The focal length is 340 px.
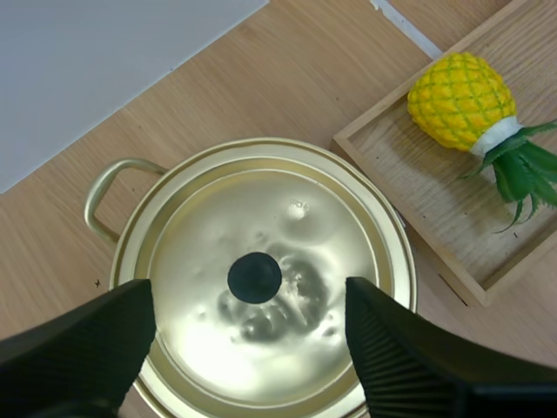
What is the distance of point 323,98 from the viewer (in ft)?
0.959

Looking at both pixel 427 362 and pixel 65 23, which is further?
pixel 65 23

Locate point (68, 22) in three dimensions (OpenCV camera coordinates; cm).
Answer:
(-20.9, -18.0, 32.4)

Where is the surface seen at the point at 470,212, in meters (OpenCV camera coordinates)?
(0.142, 0.003, 0.257)

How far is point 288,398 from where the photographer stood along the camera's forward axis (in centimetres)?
17.9

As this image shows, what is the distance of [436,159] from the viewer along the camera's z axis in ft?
0.876

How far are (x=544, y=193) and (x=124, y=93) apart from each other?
338 millimetres

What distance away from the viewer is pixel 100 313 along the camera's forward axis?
0.284 ft

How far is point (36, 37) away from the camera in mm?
321

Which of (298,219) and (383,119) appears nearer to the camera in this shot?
(298,219)

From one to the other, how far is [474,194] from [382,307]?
21.3cm

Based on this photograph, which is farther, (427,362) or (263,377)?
(263,377)

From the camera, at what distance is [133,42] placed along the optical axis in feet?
1.032

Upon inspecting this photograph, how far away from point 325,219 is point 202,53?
208 millimetres

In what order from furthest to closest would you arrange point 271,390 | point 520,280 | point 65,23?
point 65,23
point 520,280
point 271,390

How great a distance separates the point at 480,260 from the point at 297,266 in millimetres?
150

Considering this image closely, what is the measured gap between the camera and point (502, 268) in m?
0.244

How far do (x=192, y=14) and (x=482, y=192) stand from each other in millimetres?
300

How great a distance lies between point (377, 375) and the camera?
8.7cm

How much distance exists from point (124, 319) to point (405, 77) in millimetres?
287

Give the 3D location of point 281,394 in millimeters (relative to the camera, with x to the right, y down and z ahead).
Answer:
(-2, 100, 180)

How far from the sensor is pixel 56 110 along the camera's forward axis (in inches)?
11.92

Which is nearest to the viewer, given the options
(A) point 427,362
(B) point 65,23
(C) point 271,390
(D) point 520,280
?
(A) point 427,362
